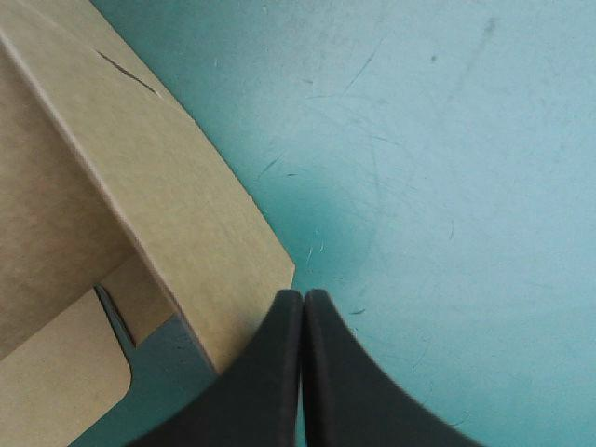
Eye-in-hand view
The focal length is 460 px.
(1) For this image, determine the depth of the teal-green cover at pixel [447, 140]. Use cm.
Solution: 26.9 centimeters, roughly.
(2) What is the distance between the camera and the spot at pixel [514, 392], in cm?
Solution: 27.6 centimeters, roughly.
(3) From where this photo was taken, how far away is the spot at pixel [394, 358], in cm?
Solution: That's 27.6 centimeters.
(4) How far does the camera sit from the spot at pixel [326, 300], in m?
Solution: Its depth is about 0.112 meters.
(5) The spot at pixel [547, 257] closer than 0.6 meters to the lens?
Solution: Yes.
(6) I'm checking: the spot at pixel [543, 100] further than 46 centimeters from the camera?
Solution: No.
